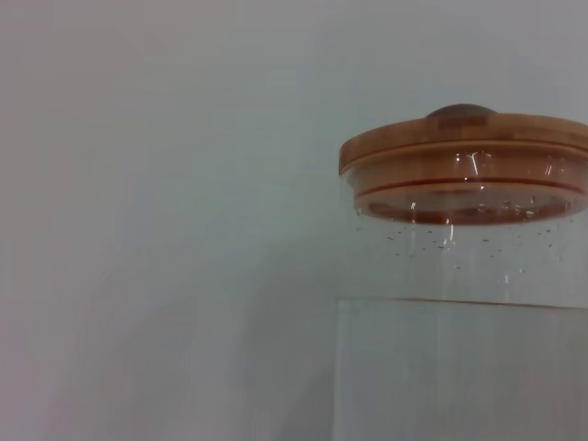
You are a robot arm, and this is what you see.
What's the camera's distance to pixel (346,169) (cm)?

34.0

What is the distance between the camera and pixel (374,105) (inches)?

19.0

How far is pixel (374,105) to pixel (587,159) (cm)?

21.4

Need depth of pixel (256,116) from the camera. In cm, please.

46.6

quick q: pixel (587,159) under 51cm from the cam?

yes

